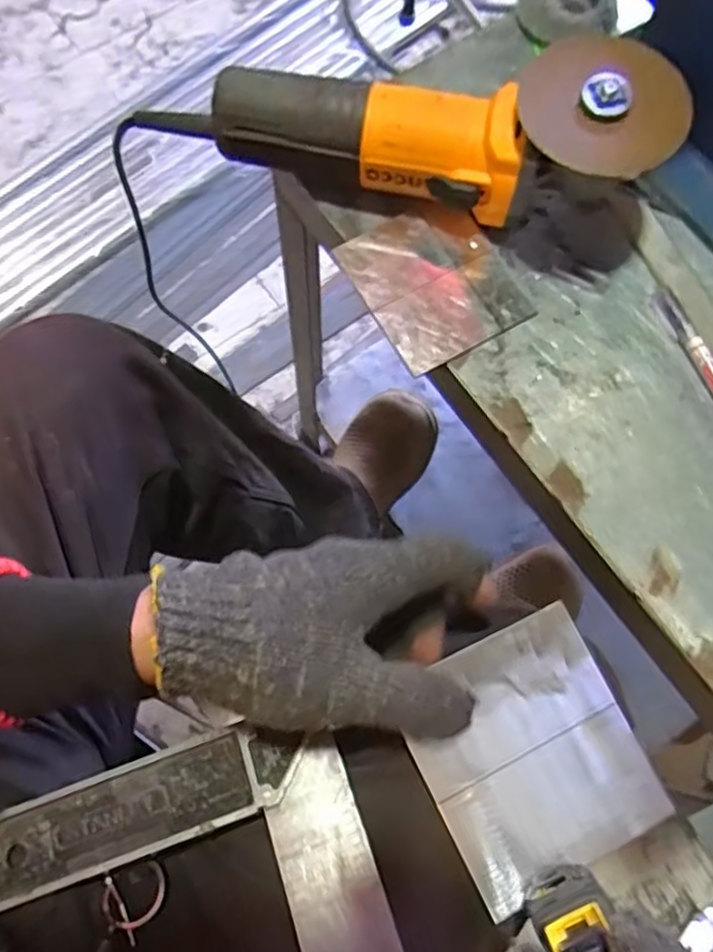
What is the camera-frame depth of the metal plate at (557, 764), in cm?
31.9
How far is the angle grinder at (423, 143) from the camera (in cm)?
43.9
